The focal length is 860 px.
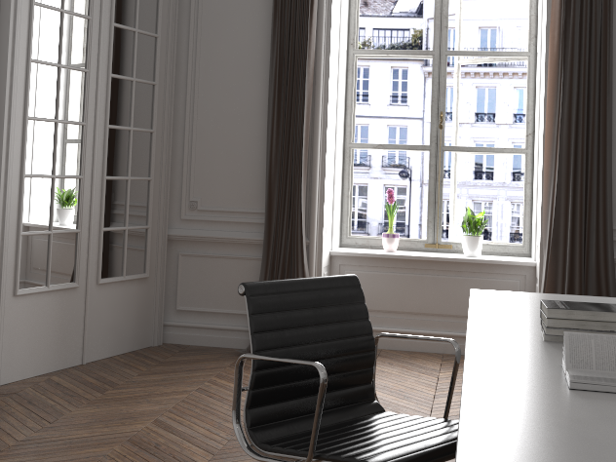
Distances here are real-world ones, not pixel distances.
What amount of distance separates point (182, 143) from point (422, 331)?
2202mm

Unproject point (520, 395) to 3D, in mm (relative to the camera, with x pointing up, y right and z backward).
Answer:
(-374, 489, -2019)

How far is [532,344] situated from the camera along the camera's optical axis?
2651mm

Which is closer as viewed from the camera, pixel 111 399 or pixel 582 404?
pixel 582 404

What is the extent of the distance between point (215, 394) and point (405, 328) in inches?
74.1

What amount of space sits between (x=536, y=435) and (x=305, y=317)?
100 cm

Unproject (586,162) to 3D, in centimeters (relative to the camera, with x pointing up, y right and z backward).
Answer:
(45, 183, -562)

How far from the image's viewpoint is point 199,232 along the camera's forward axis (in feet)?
20.4

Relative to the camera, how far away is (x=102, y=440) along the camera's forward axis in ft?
13.3

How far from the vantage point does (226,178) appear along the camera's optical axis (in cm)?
620

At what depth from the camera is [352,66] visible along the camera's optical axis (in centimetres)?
663

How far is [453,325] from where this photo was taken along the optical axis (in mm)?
6284

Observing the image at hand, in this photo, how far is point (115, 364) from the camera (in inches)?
220

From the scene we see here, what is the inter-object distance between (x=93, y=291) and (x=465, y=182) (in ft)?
16.2

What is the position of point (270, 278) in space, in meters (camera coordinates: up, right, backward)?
(-0.32, -0.26, -6.05)

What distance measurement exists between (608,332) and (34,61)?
11.9 feet

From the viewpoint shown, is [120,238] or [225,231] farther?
[225,231]

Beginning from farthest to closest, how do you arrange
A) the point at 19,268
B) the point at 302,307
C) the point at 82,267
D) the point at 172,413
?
the point at 82,267, the point at 19,268, the point at 172,413, the point at 302,307

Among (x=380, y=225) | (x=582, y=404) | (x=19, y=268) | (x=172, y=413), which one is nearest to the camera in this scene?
(x=582, y=404)

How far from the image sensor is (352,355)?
8.87 feet

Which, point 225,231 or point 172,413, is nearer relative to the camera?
point 172,413

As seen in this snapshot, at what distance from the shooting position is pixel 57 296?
17.4ft

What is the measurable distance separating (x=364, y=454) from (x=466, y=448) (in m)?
0.61
